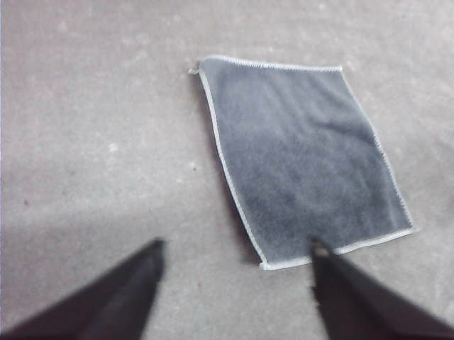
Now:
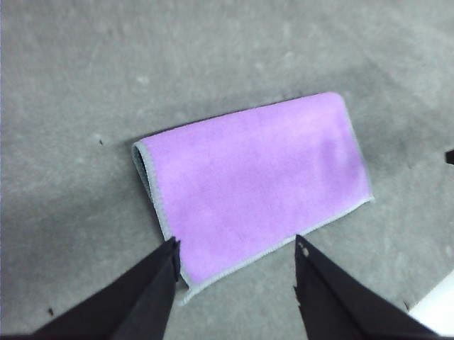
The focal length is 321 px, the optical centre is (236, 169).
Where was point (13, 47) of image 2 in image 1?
[140, 96]
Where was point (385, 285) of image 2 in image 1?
hidden
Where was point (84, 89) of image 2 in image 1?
[186, 129]
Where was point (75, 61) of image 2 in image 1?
[181, 109]
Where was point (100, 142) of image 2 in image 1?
[193, 168]
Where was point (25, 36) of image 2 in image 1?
[149, 89]
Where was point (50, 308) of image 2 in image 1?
hidden
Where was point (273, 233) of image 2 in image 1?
hidden
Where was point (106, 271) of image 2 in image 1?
[190, 268]
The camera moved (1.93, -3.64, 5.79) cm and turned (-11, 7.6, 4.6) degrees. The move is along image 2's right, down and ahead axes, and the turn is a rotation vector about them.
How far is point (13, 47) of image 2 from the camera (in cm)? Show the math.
Same point in image 1: (140, 96)
Lens distortion: small
Corrected for the turn = (140, 96) rotated by (11, -7.6, -4.6) degrees = (74, 32)
Disparity in x = 74 − 13 = 61 px
Pixels from centre = 74 − 236 = -162 px
Depth = (focal length × move right − pixels from centre × move ahead) ÷ disparity = (321 × 1.93 − (-162) × 5.79) ÷ 61 = (619.53 − (-937.98)) ÷ 61 = 1557.51 ÷ 61 = 25.5 cm
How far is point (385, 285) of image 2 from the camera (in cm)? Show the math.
Same point in image 1: hidden, so can't triangulate
Estimated depth ≈ 33.6 cm
